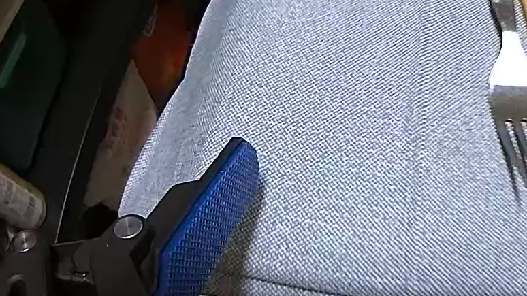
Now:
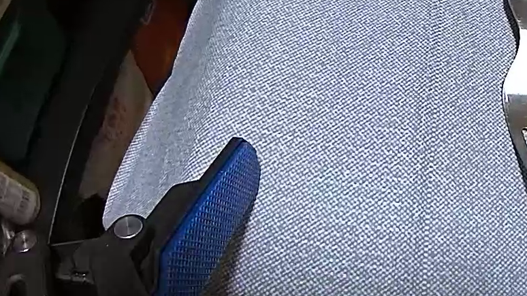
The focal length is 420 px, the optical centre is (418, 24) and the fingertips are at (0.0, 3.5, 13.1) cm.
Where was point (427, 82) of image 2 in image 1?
[418, 78]
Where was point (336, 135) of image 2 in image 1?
[335, 126]
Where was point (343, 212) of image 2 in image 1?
[342, 194]
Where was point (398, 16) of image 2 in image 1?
[391, 20]
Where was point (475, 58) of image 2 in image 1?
[462, 57]
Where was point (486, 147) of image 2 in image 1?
[473, 137]
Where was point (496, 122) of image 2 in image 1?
[482, 114]
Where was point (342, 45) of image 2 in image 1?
[340, 45]
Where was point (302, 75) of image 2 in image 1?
[305, 72]
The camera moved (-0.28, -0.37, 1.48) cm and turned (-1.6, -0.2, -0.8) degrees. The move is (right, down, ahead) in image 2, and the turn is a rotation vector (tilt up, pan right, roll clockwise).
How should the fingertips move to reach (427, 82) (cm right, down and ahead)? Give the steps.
In image 1: (418, 78)
Lens distortion: small
Corrected for the turn = (418, 78) rotated by (1.6, 0.2, 0.8) degrees = (419, 66)
Parallax in y = 66 - 82 = -16 px
Pixels from centre = 66 - 24 = 42 px
Depth = (focal length × move down - pixels from centre × move ahead) / parallax = (420 × (-0.37) - 42 × 1.48) / (-16) = (-155.4 - 62.16) / (-16) = -217.56 / (-16) = 13.6 cm
Right of the camera = (x - centre x) × depth / focal length = (427 - 418) × 13.6 / 420 = 0.3 cm
Down from the camera = (y - centre y) × depth / focal length = (82 - 24) × 13.6 / 420 = 1.9 cm
From the fingertips = (right, down, depth) - fingertips = (0.3, 1.9, 13.6) - (0.0, 3.5, 13.1) = (0.3, -1.6, 0.5) cm
Between the fingers? maybe
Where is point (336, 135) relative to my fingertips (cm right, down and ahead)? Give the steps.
In image 1: (335, 126)
Lens distortion: small
Corrected for the turn = (335, 126) rotated by (1.6, 0.2, 0.8) degrees = (336, 112)
Parallax in y = 112 - 135 = -23 px
Pixels from centre = 112 - 24 = 88 px
Depth = (focal length × move down - pixels from centre × move ahead) / parallax = (420 × (-0.37) - 88 × 1.48) / (-23) = (-155.4 - 130.24) / (-23) = -285.64 / (-23) = 12.4 cm
Right of the camera = (x - centre x) × depth / focal length = (336 - 418) × 12.4 / 420 = -2.4 cm
Down from the camera = (y - centre y) × depth / focal length = (135 - 24) × 12.4 / 420 = 3.3 cm
From the fingertips = (right, down, depth) - fingertips = (-2.4, 3.3, 12.4) - (0.0, 3.5, 13.1) = (-2.4, -0.2, -0.7) cm
Between the fingers? maybe
